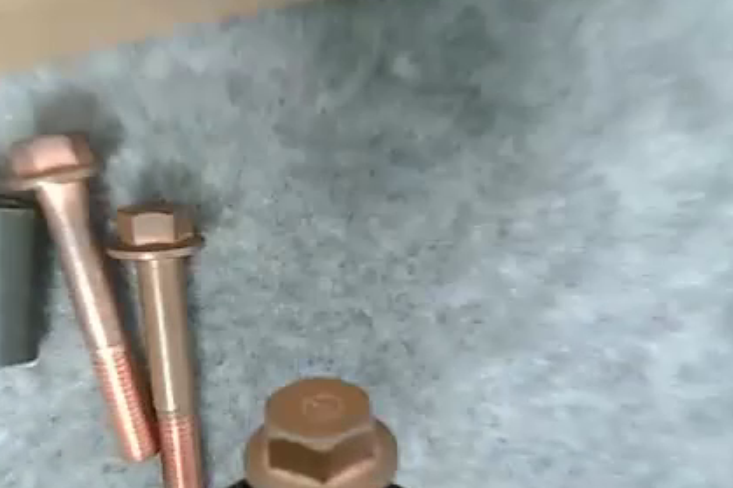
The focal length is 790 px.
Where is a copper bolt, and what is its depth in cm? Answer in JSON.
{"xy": [51, 165], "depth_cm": 15.8}
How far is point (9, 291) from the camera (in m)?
0.165
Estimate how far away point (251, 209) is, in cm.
17.8
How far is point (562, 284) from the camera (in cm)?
18.8
